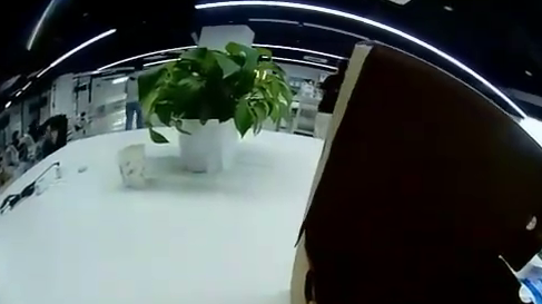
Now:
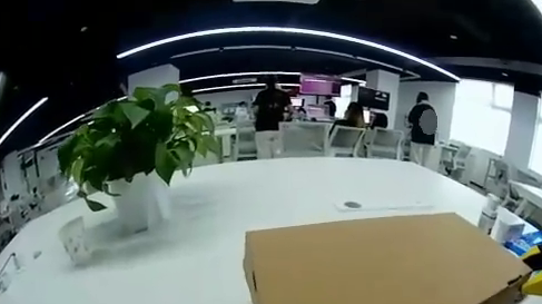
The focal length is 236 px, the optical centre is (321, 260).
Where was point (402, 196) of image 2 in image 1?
hidden
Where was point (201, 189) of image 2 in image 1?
[261, 151]
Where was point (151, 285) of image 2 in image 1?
[203, 221]
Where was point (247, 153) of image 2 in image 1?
[305, 129]
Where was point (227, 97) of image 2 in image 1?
[295, 71]
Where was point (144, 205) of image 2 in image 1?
[208, 150]
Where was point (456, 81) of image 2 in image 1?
[522, 117]
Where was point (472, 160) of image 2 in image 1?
hidden
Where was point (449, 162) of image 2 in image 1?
hidden
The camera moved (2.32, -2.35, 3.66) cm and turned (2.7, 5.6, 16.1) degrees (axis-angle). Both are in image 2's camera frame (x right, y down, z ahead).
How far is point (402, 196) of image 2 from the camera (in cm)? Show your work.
In image 1: hidden, so can't triangulate
Depth by eye ≈ 62.9 cm
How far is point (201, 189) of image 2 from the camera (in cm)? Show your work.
In image 1: (261, 151)
Lens distortion: too large to triangulate
Depth by eye ≈ 60.4 cm
